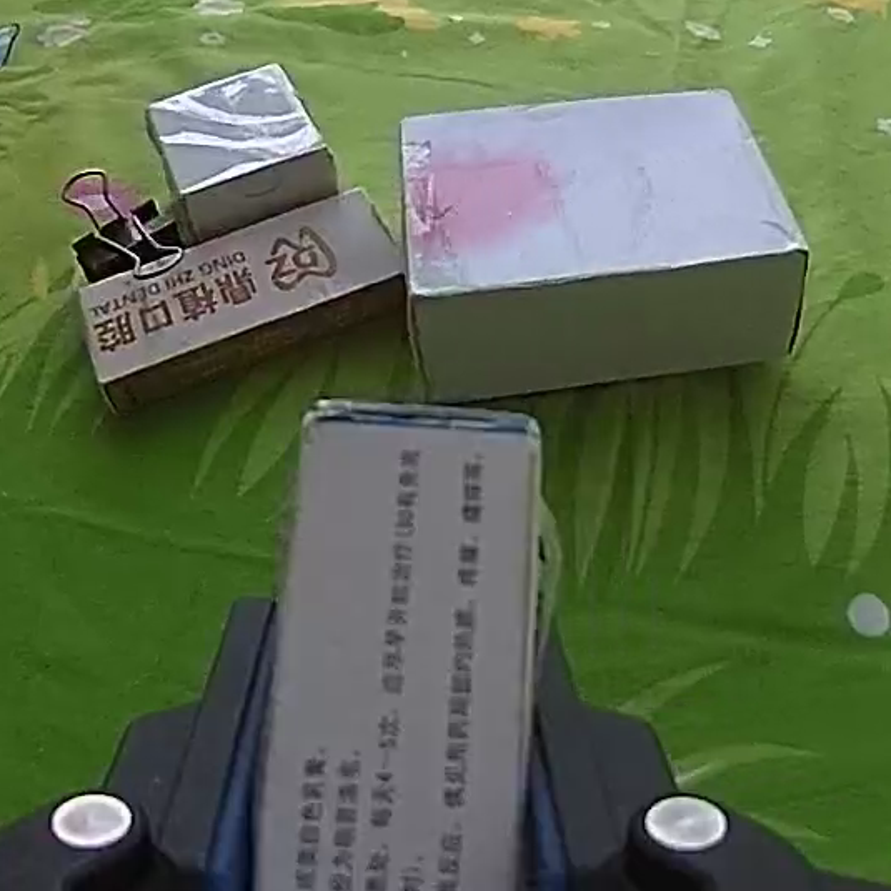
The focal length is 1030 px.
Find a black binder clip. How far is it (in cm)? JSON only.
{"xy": [120, 242], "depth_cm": 26.3}
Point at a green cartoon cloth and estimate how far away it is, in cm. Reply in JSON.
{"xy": [878, 490], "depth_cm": 21.0}
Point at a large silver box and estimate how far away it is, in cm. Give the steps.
Pixel: (593, 255)
Endpoints: (407, 264), (796, 220)
Size in the image = sqrt((796 - 407)^2 + (264 - 220)^2) = 391 px
Physical size ≈ 8.7 cm
Depth = focal length * physical size / size in the image = 1030 * 8.7 / 391 = 22.9 cm
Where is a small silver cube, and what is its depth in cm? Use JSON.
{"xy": [242, 147], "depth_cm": 25.7}
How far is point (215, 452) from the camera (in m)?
0.237
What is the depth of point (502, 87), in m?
0.320
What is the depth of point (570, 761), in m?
0.084
